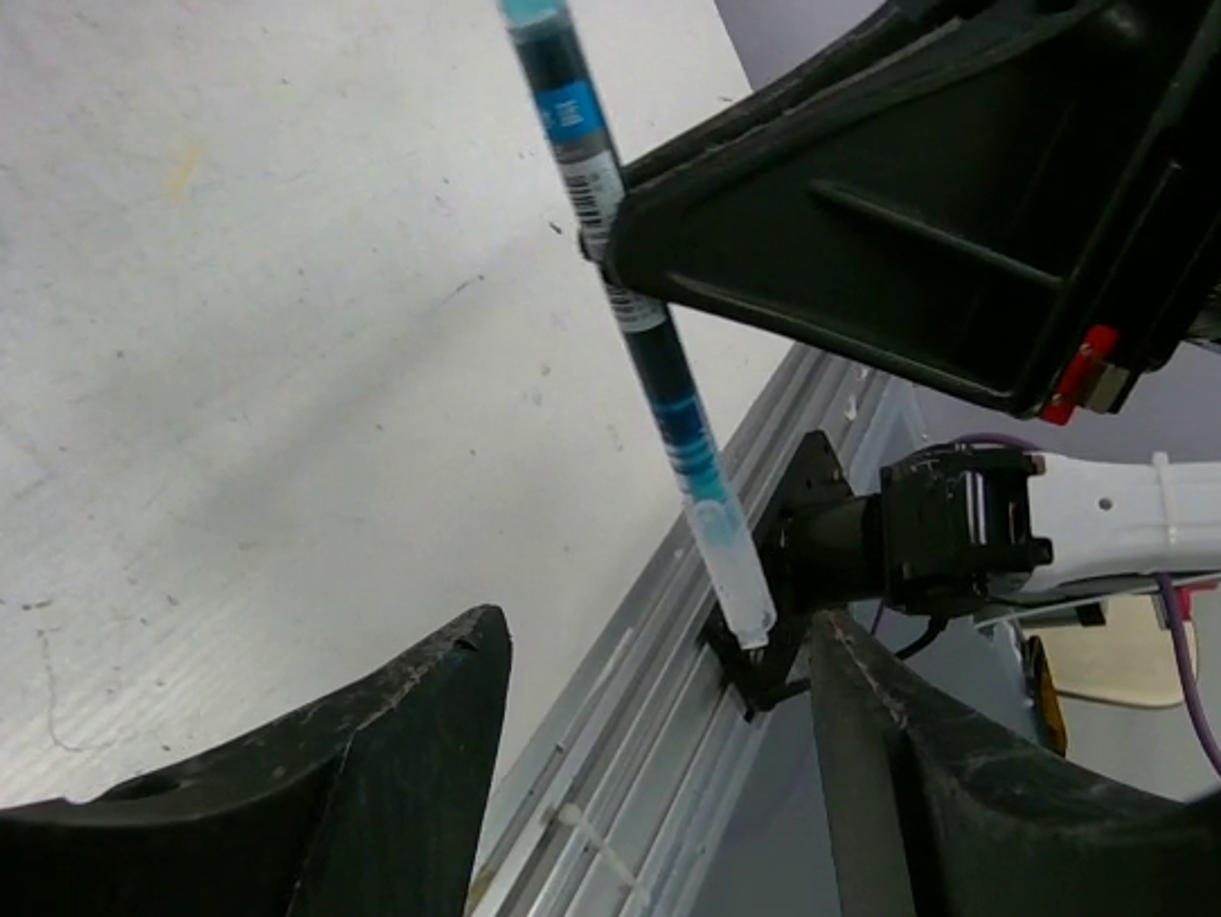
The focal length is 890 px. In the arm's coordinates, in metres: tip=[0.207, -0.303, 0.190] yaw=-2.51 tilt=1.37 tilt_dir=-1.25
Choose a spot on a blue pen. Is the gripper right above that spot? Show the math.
Blue pen: pixel (541, 59)
Going straight down, the gripper lands at: (154, 704)
Error right in the image ≈ -0.050 m, after correcting for the viewing angle (in raw pixels, the point is right of the landing spot)
Error up in the image ≈ 0.072 m
Image right, in the arm's axes = (cos(yaw), sin(yaw)) = (cos(-2.51), sin(-2.51)) = (-0.807, -0.590)
Image up, in the arm's axes = (-sin(yaw), cos(yaw)) = (0.590, -0.807)
Move = error right × image right + error up × image up = -0.050 × (-0.807, -0.590) + 0.072 × (0.590, -0.807) = (0.083, -0.029) m
New position = tip + move = (0.207, -0.303) + (0.083, -0.029) = (0.290, -0.332) m
Length of the move = √(0.083² + (-0.029)²) = 0.088 m
Lined up (within 0.02 m)? 0.088 ≥ 0.02, so no
